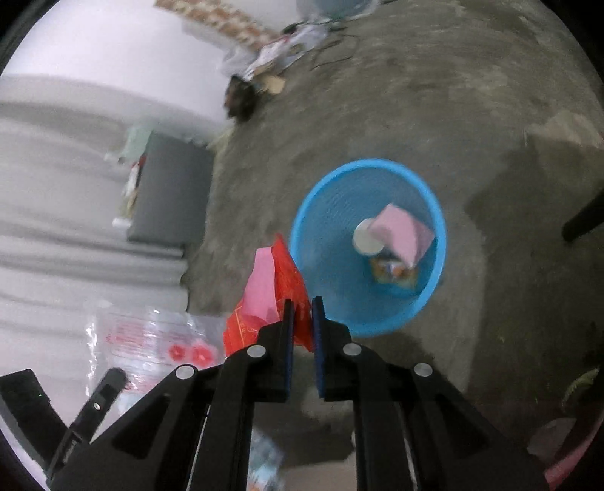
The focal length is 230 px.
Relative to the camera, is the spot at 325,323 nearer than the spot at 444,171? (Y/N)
Y
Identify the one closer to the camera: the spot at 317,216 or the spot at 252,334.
The spot at 252,334
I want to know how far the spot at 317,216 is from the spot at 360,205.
87 mm
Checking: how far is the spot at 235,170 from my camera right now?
1027 mm
